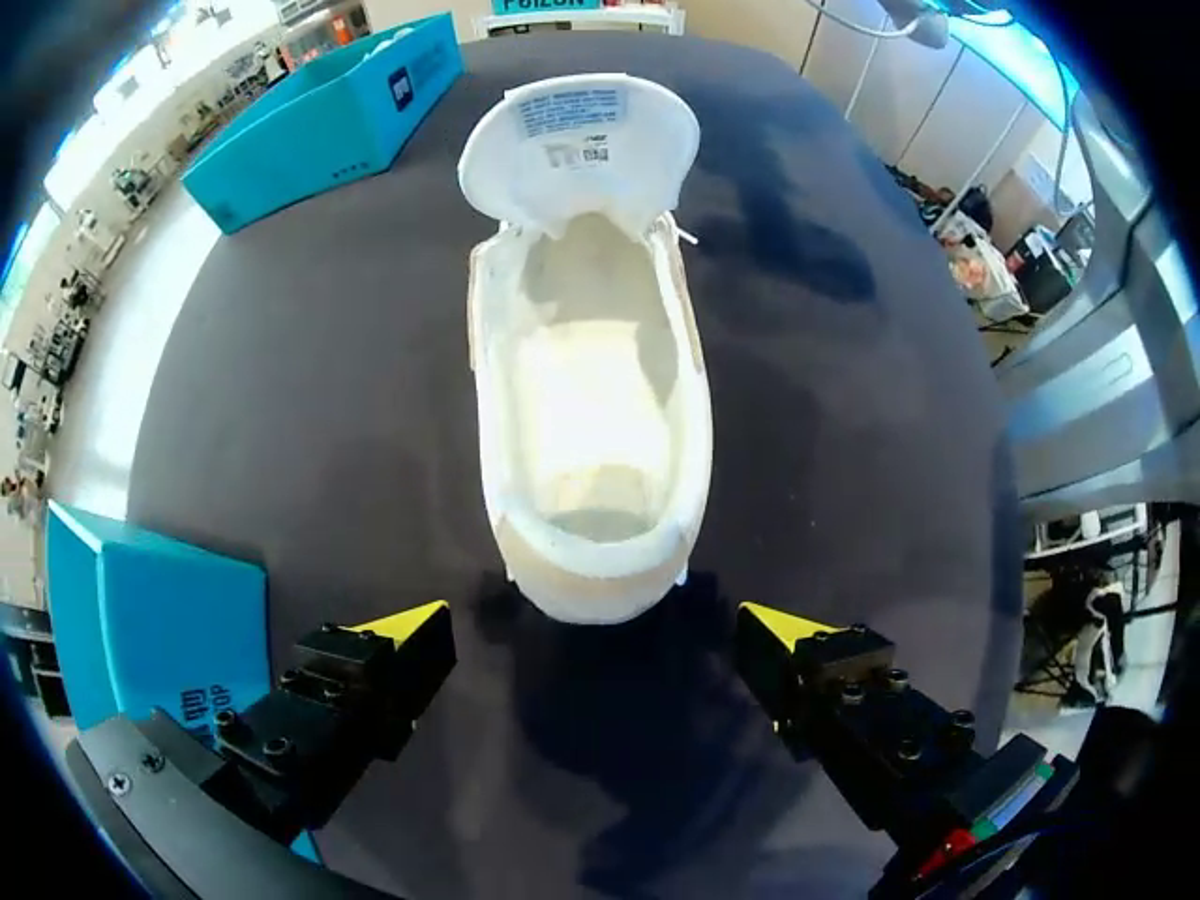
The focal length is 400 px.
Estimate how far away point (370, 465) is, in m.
0.219
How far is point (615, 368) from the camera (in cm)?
21.9
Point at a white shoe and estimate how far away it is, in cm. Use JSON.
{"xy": [591, 375], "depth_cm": 21.9}
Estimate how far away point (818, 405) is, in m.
0.230
